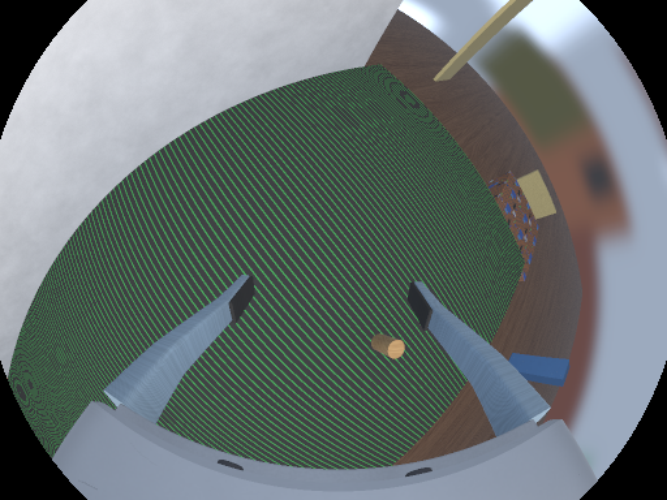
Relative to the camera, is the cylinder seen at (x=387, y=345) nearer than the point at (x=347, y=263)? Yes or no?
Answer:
yes
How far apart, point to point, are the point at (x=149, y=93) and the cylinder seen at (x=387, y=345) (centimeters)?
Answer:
Around 50.2 cm.
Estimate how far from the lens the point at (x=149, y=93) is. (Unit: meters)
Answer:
Roughly 0.179 m from the viewpoint.
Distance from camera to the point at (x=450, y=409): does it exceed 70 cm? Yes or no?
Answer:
yes
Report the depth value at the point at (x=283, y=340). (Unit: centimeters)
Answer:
About 26.7 cm.
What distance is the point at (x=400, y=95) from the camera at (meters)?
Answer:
Looks like 0.427 m.
